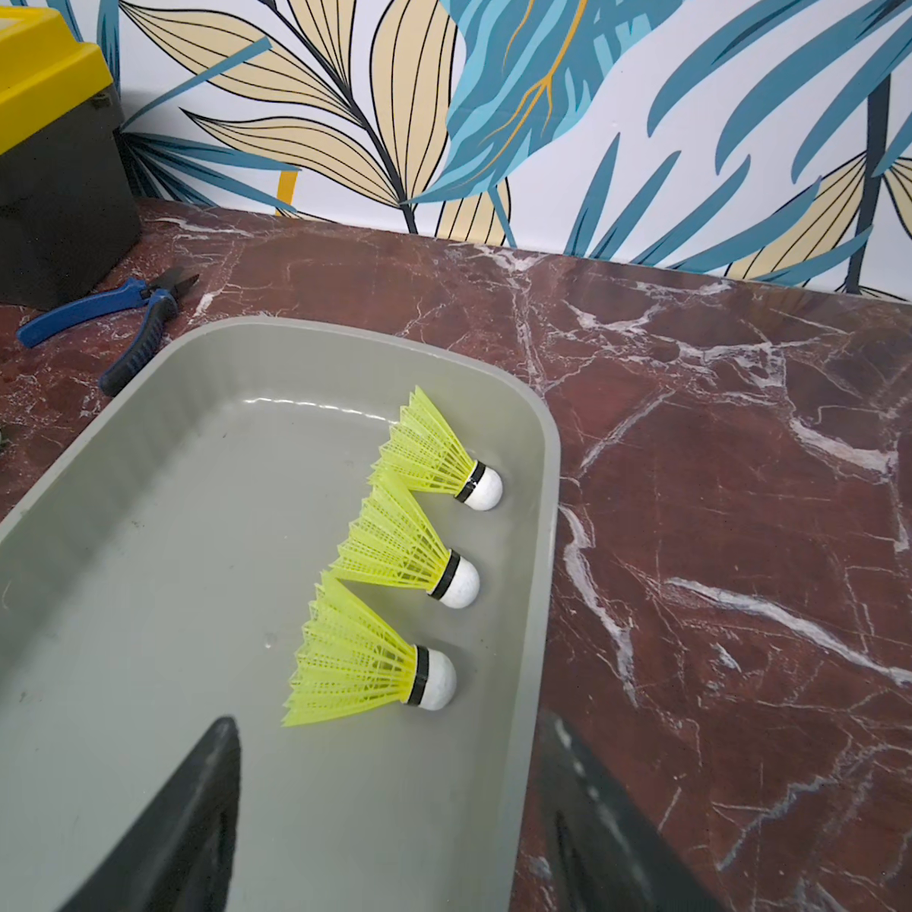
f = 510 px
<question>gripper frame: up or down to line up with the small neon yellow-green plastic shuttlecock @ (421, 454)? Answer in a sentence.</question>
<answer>In the gripper frame, the vertical direction toward the small neon yellow-green plastic shuttlecock @ (421, 454) is down.</answer>
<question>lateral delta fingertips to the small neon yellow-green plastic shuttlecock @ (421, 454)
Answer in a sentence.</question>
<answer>Relative to the jaws, the side-to-side position of the small neon yellow-green plastic shuttlecock @ (421, 454) is 1.9cm right.</answer>
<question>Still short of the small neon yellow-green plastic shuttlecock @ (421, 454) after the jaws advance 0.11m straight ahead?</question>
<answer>yes</answer>
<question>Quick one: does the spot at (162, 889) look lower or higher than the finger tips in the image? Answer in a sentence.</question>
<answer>The spot at (162, 889) is lower in the image.</answer>
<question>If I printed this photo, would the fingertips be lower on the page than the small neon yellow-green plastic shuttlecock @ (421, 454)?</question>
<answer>Yes.</answer>
